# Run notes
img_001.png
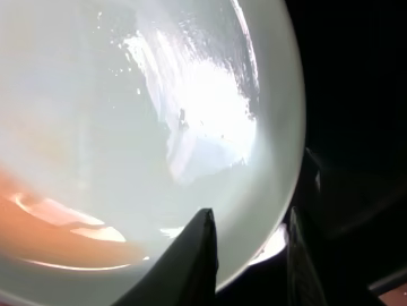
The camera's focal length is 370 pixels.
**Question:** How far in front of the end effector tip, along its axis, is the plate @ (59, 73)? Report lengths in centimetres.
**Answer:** ~5.6 centimetres.

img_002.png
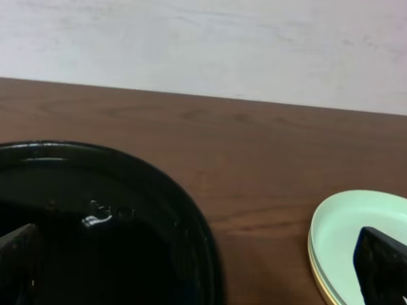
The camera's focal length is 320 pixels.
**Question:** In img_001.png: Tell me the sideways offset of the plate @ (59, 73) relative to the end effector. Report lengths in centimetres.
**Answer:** Left 7.0 centimetres.

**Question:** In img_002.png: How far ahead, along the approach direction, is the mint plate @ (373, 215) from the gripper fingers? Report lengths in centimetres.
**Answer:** ~20.7 centimetres.

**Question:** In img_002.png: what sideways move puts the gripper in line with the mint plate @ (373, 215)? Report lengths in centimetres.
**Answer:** Right 19.3 centimetres.

